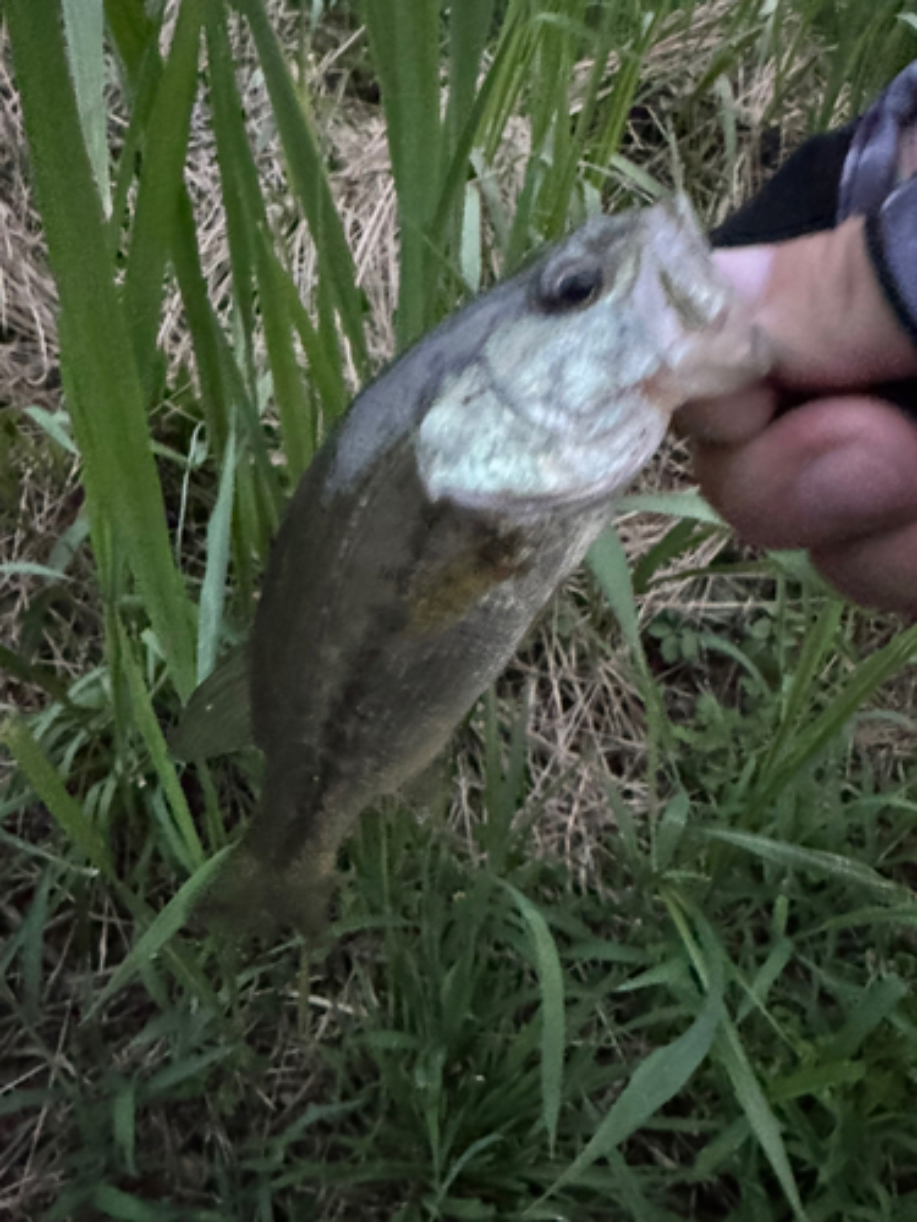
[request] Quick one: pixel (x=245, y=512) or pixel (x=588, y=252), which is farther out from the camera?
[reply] pixel (x=245, y=512)
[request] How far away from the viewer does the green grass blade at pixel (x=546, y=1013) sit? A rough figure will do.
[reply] Approximately 57 centimetres.
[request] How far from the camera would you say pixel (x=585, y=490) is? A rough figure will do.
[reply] Around 48 centimetres.
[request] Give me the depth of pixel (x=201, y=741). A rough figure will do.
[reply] Close to 57 centimetres.
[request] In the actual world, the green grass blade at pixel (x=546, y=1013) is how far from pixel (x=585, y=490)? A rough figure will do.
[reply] That's roughly 22 centimetres.
